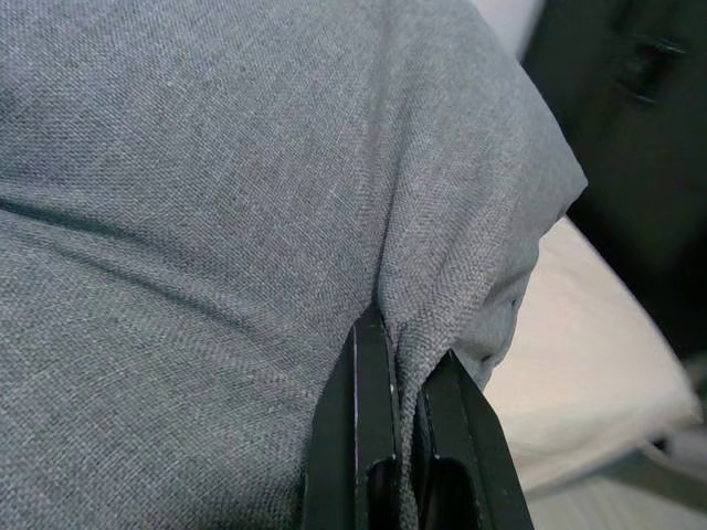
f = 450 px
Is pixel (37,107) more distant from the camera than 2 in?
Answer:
Yes
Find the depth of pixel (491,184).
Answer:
Roughly 11.6 cm
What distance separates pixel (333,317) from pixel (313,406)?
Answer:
Roughly 2.1 cm
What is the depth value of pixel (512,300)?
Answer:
Roughly 12.9 cm
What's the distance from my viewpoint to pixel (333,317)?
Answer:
Roughly 10.3 cm
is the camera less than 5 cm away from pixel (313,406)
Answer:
No
